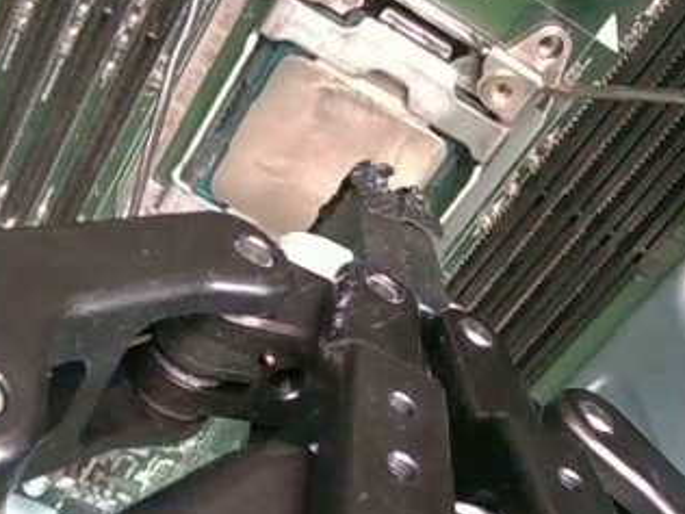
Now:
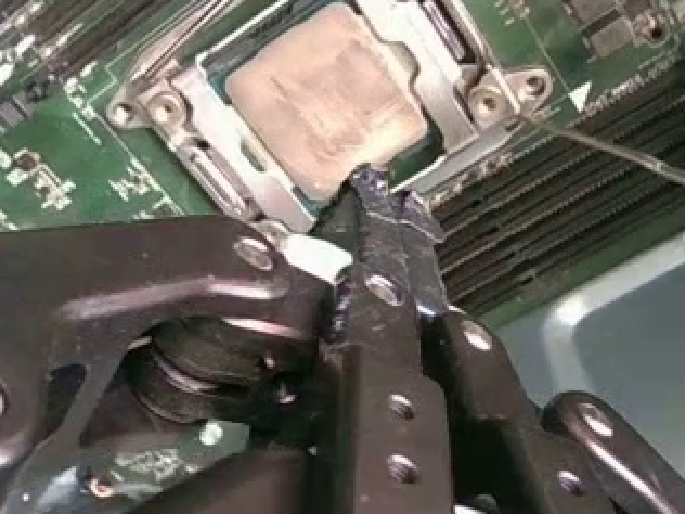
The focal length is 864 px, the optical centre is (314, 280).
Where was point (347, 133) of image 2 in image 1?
hidden
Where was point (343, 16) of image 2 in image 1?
[300, 68]
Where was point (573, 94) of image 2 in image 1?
[599, 36]
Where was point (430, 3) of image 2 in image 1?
[388, 12]
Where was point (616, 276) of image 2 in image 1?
out of view
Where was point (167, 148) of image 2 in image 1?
hidden
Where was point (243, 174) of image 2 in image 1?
hidden
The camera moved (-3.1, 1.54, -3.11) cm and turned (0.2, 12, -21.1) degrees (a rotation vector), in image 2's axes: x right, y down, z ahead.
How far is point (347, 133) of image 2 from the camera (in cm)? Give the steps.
Same point in image 1: hidden, so can't triangulate
Depth by eye ≈ 22.5 cm
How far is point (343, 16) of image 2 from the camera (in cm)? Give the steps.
Same point in image 1: (300, 68)
Lens distortion: small
With the camera's turn undone = (300, 68) rotated by (-0.2, -12, 21.1) degrees = (199, 44)
Disparity in x = 199 − 343 = -144 px
Pixels from centre = 199 − 314 = -115 px
Depth = (focal length × move right − pixels from centre × move ahead) / disparity = (864 × (-3.1) − (-115) × (-3.11)) / (-144) = (-2678.4 − 357.65) / (-144) = -3036.05 / (-144) = 21.1 cm
